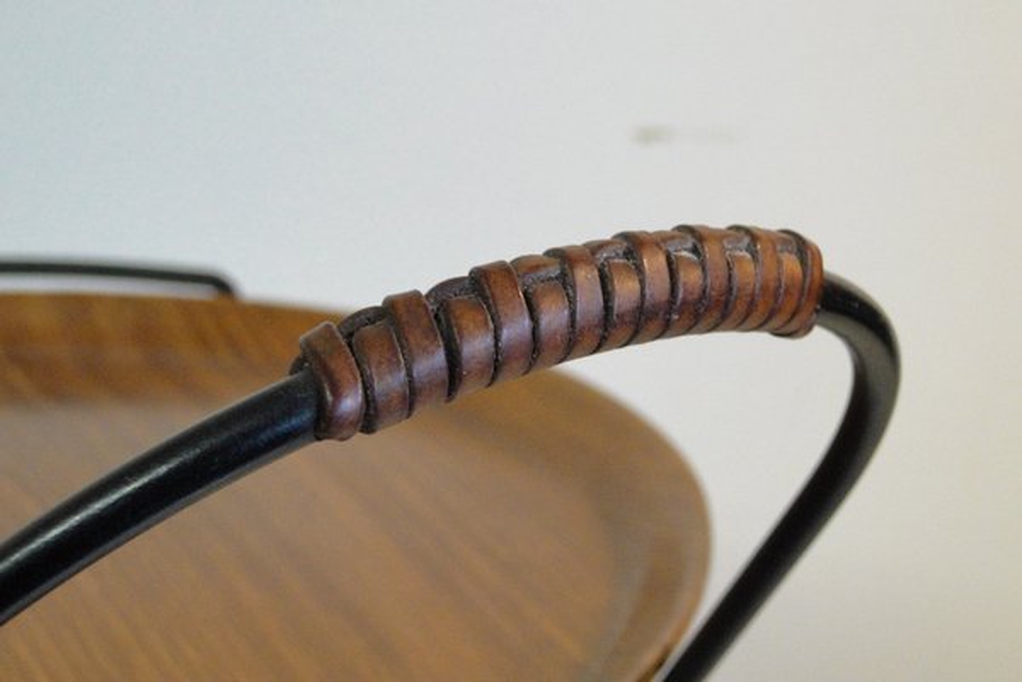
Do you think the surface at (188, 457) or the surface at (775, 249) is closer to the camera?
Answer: The surface at (188, 457)
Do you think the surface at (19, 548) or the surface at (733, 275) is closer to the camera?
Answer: The surface at (19, 548)
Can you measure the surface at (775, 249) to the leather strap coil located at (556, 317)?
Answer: 5.5 cm
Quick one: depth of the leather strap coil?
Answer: 27.9 cm
